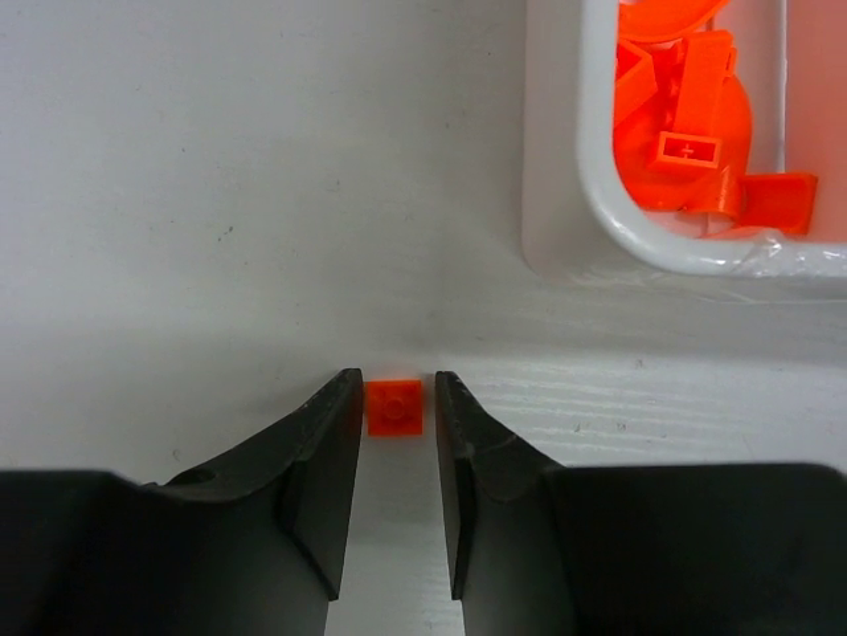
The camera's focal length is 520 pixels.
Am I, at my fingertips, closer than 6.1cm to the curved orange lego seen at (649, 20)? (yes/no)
No.
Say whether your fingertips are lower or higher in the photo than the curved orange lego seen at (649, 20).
Lower.
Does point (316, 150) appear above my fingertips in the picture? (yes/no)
Yes.
